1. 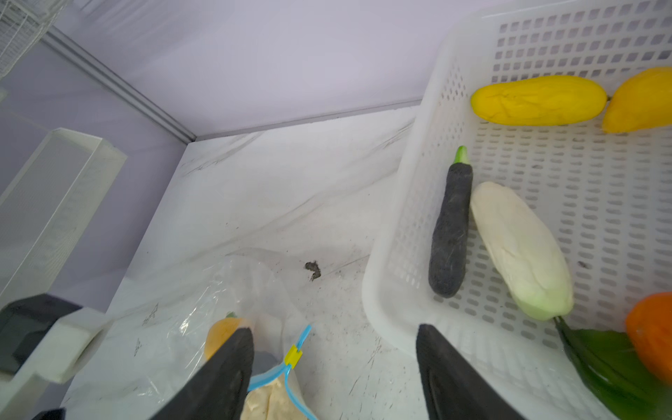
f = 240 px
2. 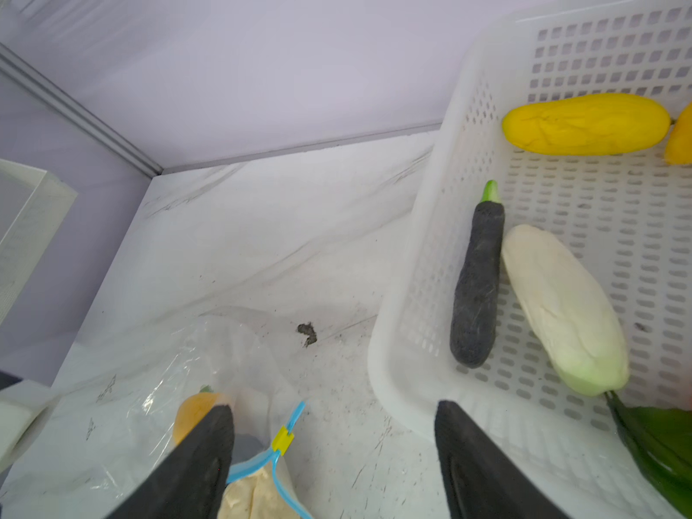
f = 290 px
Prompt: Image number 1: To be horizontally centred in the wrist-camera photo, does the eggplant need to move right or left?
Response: left

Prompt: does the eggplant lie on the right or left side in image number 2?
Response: right

